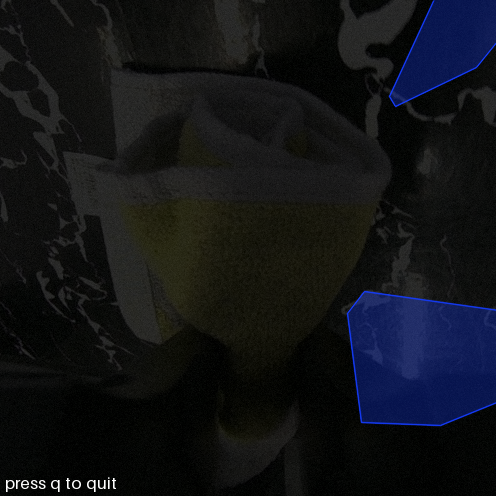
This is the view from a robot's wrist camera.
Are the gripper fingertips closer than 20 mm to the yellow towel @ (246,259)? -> no
